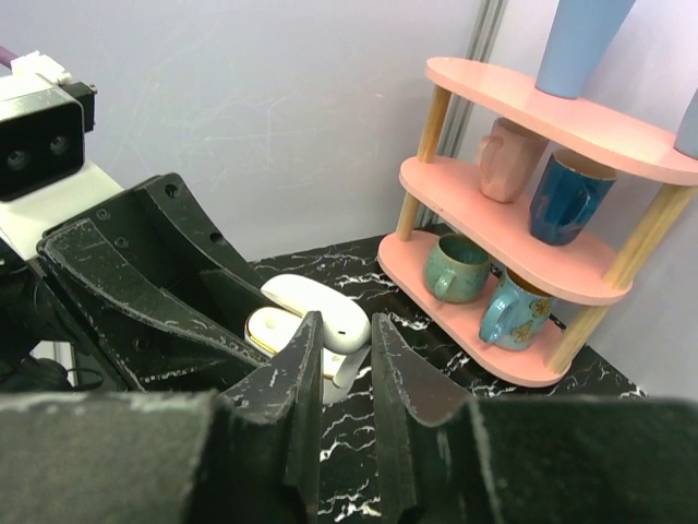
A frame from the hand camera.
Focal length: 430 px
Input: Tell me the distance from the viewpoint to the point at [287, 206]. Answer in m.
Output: Measured from the camera, the point at [287, 206] is 0.790 meters away.
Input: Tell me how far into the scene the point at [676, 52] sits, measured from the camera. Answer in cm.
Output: The estimated depth of the point at [676, 52] from the camera is 53.9 centimeters.
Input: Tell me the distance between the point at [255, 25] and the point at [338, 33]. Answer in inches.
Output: A string stretched from the point at [255, 25] to the point at [338, 33] would measure 5.2 inches.
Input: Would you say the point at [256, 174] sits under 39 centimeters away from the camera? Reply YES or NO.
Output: NO.
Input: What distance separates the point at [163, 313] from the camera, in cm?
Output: The z-distance from the camera to the point at [163, 313] is 18.1 centimeters.
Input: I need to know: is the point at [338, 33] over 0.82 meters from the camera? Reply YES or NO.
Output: NO.
